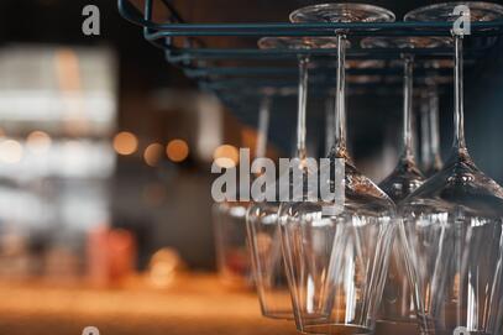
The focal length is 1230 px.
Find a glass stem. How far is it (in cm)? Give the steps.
Pixel: (341, 98)
Opposite edges: (340, 157), (341, 31)
Apparent span = sqrt((341 - 340)^2 + (157 - 31)^2) = 126 px
Real span ≈ 8.9 cm
Depth = focal length * real span / apparent span = 1230 * 8.9 / 126 = 86.9 cm
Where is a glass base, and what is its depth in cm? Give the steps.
Pixel: (342, 14)
Opposite edges: (289, 15), (393, 14)
Apparent span = sqrt((393 - 289)^2 + (15 - 14)^2) = 104 px
Real span ≈ 7.1 cm
Depth = focal length * real span / apparent span = 1230 * 7.1 / 104 = 84.0 cm
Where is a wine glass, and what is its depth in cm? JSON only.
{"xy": [344, 231], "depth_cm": 83.1}
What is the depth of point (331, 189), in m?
0.84
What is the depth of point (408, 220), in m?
0.85
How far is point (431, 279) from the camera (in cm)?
85.8
